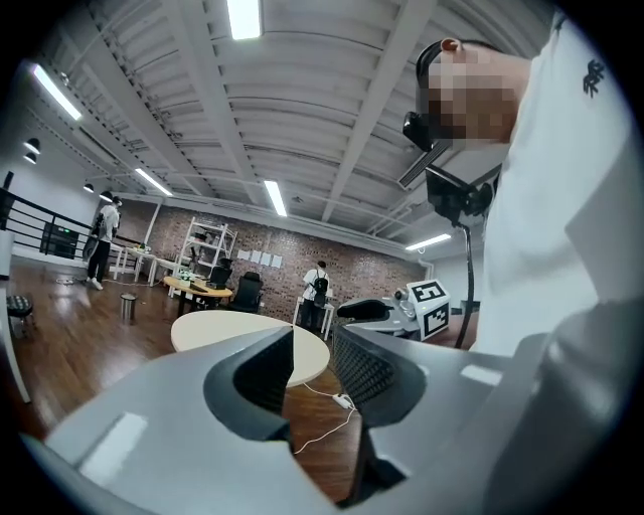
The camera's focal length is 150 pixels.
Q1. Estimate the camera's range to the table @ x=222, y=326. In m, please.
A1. Approx. 0.72 meters.

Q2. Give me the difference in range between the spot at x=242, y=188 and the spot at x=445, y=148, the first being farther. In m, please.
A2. Approx. 1.64 meters.

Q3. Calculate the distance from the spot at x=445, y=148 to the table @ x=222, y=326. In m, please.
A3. Approx. 2.04 meters.

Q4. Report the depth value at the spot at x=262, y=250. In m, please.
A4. Approx. 2.85 meters.

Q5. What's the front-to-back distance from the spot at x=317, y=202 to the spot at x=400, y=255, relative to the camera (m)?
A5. Approx. 0.46 meters.

